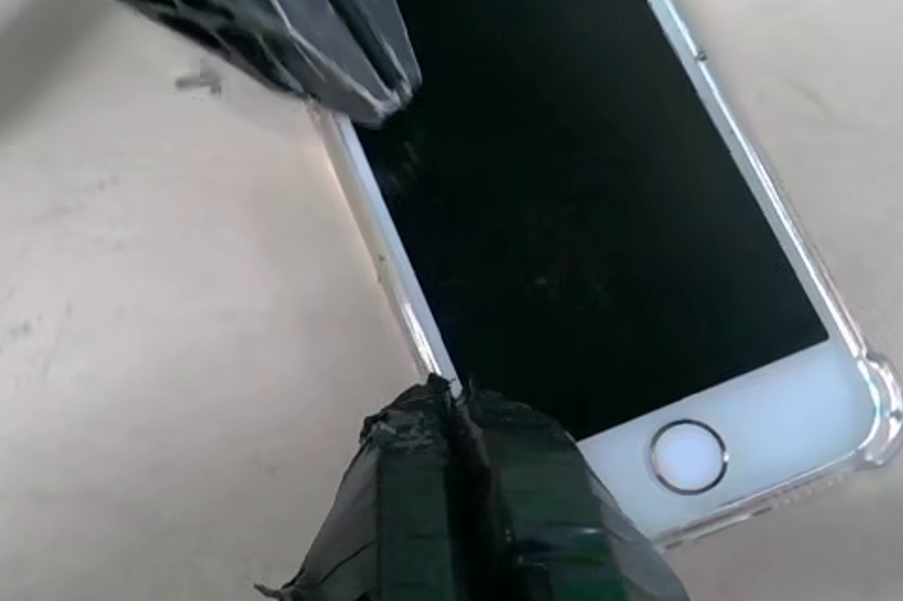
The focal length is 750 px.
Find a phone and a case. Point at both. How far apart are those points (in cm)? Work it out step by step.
Phone: pixel (592, 255), depth ≈ 10.8 cm
Case: pixel (349, 161), depth ≈ 11.4 cm
Offset across the image ≈ 3.9 cm
Depth offset = 11.4 − 10.8 = 0.6 cm
Straight-line distance = √(offset across the image² + depth offset²) = √(3.9² + 0.6²) = 3.9 cm
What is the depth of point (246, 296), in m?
0.118
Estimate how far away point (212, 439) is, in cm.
11.4
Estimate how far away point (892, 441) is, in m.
0.101
